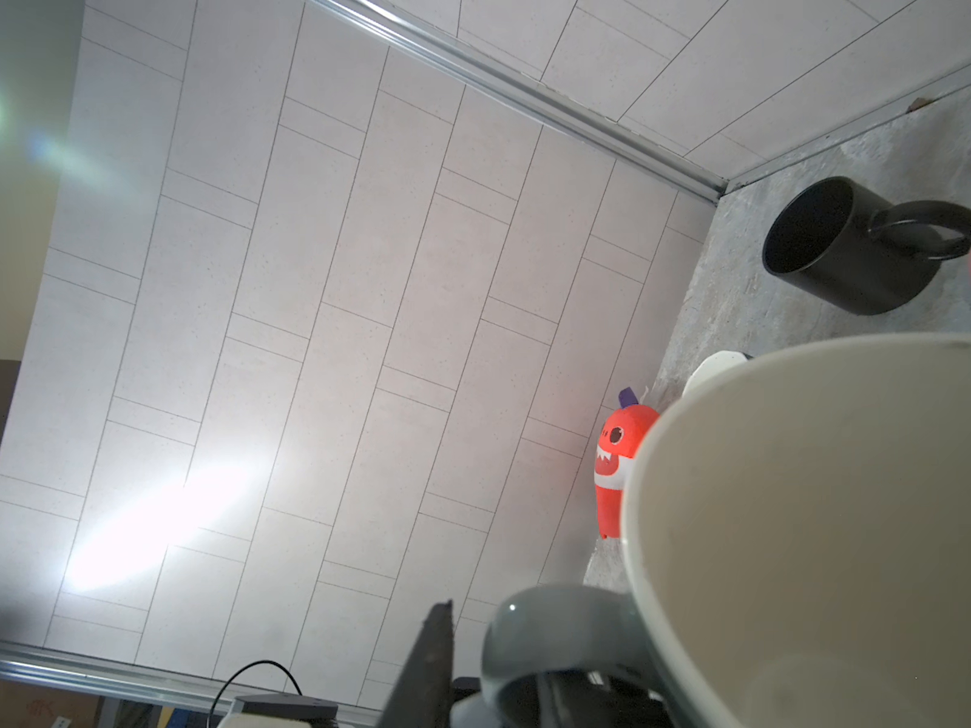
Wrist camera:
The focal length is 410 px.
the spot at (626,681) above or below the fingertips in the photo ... below
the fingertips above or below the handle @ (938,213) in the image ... below
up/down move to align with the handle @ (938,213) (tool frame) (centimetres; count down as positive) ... -6.1
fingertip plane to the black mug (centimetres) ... 27.8
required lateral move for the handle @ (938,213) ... right
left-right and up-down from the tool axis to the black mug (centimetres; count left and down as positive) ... (-28.9, -3.4)
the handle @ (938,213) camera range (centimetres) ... 28.4
